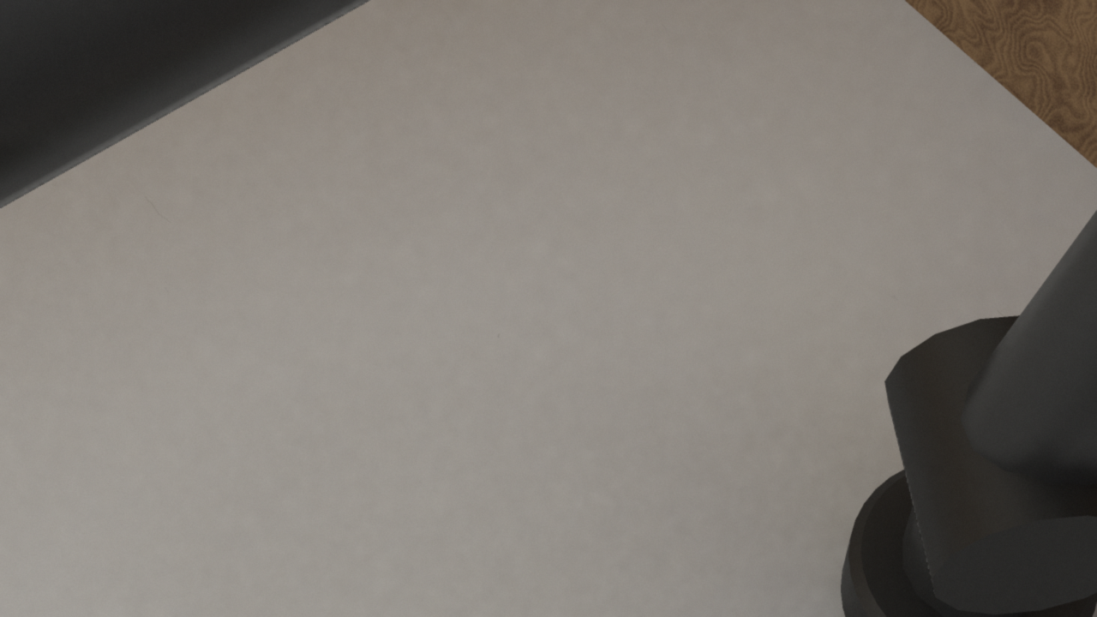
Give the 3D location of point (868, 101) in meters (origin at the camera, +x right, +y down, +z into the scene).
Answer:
(0.147, -0.095, 0.784)

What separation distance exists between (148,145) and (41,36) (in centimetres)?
59.2

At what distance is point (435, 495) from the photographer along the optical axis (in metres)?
0.674

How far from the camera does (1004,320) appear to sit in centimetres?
54.9

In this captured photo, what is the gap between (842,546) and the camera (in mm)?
655

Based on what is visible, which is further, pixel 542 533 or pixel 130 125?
pixel 542 533

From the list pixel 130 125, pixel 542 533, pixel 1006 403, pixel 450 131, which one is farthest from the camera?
pixel 450 131

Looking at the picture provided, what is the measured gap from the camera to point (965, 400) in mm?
538

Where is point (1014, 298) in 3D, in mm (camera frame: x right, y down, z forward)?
(197, -4, 719)

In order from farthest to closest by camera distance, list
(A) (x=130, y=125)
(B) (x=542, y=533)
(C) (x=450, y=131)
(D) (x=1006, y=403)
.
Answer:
(C) (x=450, y=131)
(B) (x=542, y=533)
(D) (x=1006, y=403)
(A) (x=130, y=125)

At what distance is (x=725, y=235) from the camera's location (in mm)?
743

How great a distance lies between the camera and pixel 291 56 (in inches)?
31.98

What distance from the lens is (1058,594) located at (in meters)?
0.554

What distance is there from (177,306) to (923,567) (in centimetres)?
33.4

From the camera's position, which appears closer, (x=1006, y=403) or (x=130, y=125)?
(x=130, y=125)

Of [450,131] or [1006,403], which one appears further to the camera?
[450,131]

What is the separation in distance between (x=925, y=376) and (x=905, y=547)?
0.084 metres

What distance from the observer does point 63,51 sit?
0.208 m

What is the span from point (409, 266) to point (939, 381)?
0.270 metres

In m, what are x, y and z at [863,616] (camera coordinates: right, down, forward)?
(0.113, 0.110, 0.610)

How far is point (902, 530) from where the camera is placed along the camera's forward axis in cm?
62.0

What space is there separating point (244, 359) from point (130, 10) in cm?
51.6

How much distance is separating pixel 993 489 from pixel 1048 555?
31mm
